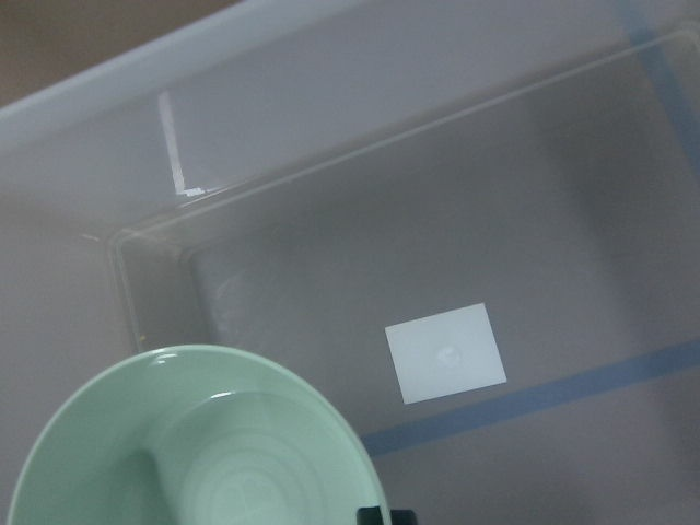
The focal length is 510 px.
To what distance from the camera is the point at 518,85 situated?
8.94 inches

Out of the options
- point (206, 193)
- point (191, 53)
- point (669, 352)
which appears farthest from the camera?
point (206, 193)

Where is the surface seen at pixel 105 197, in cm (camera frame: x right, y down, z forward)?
(-11.0, -3.1, 22.8)

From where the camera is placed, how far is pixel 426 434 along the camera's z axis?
219 millimetres

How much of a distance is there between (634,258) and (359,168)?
12.5 cm

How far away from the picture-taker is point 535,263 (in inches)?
8.57

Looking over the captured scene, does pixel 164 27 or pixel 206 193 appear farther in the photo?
pixel 164 27

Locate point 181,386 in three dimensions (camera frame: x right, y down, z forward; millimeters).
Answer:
(-65, 47, 196)

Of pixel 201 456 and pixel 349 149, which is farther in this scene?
pixel 349 149

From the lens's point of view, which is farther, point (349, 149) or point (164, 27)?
point (164, 27)

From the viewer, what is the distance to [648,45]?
21.9 cm

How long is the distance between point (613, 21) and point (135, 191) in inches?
8.57

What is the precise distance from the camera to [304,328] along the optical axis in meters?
0.236

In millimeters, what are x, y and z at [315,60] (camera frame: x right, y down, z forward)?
(-12, -72, 179)

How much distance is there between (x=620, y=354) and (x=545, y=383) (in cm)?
3.2

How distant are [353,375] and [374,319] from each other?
2.7 centimetres

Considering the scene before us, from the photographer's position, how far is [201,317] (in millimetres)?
248

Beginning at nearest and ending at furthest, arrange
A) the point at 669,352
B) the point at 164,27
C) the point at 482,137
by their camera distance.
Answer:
1. the point at 669,352
2. the point at 482,137
3. the point at 164,27

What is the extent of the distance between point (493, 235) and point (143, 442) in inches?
6.61

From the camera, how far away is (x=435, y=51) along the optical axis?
0.195 meters

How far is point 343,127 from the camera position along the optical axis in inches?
9.04

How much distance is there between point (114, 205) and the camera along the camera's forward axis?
0.237 meters

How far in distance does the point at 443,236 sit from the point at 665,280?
0.298 ft
